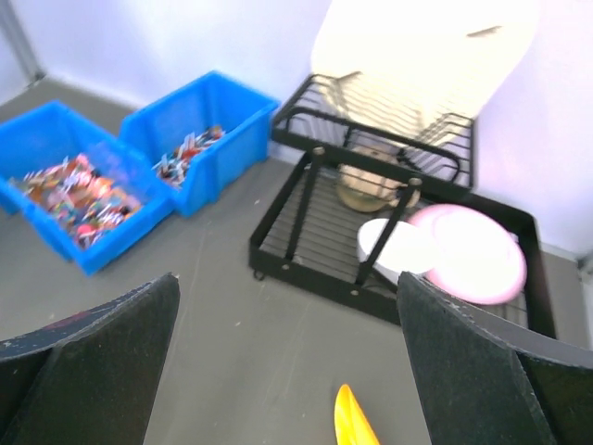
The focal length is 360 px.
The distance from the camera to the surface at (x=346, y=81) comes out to 0.426m.
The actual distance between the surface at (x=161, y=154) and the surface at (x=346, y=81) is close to 0.370m.
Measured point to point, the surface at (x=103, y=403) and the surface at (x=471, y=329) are 0.092m apart.
